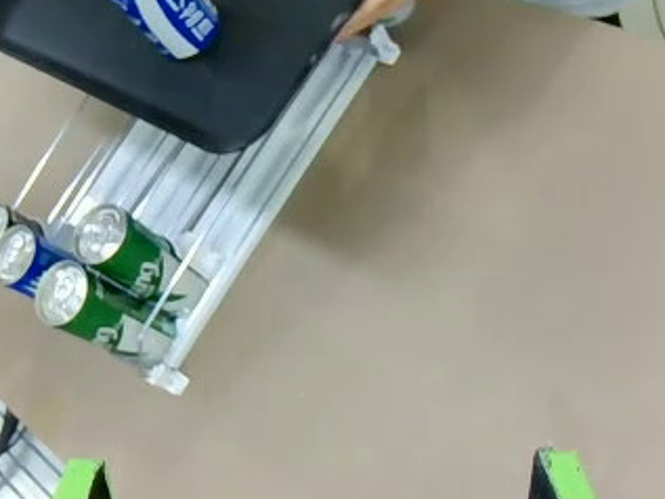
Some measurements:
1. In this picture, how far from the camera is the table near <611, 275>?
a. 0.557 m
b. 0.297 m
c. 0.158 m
a. 0.557 m
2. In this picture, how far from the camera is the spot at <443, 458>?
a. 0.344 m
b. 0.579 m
b. 0.579 m
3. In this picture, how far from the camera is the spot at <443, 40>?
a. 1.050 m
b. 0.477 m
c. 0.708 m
c. 0.708 m
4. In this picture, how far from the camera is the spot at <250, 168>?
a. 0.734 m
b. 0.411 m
a. 0.734 m
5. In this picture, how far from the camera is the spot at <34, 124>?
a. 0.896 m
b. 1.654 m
a. 0.896 m
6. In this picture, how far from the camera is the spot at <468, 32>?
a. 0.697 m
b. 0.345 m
a. 0.697 m
